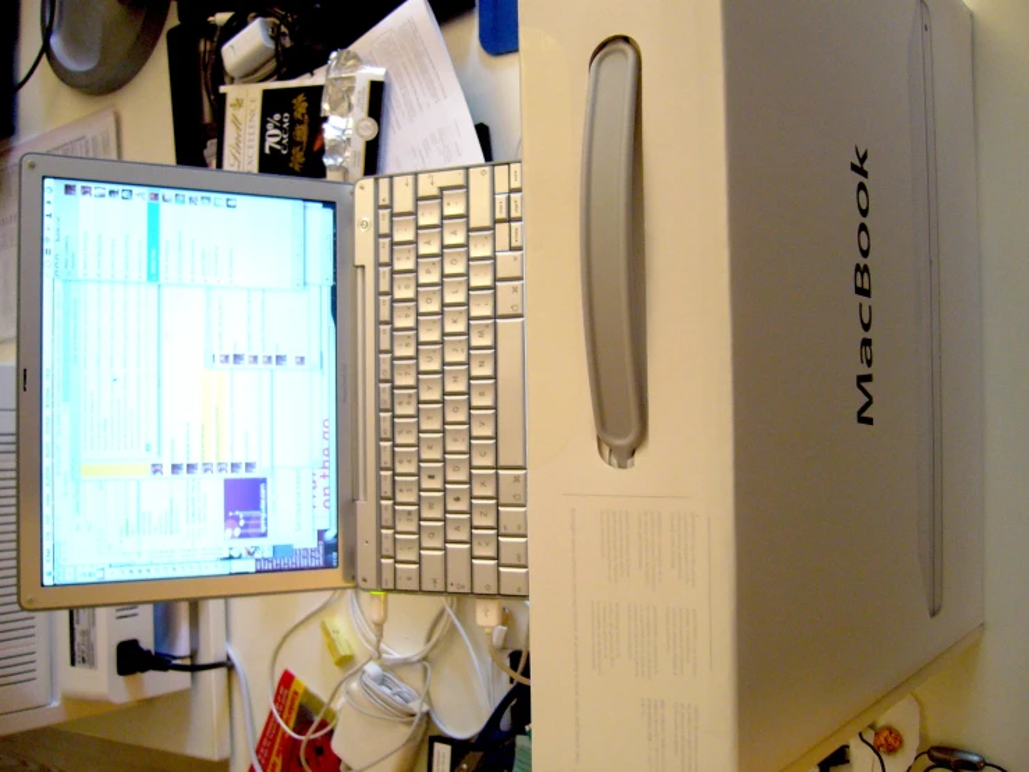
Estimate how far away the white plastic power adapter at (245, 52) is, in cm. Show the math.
Edges: (222, 65), (272, 24)
Physical span: about 7.4 cm
Span in the image = sqrt((272 - 222)^2 + (65 - 24)^2) = 65 px
Focal length: about 790 px
Depth = focal length * physical span / span in the image = 790 * 7.4 / 65 = 89.9 cm
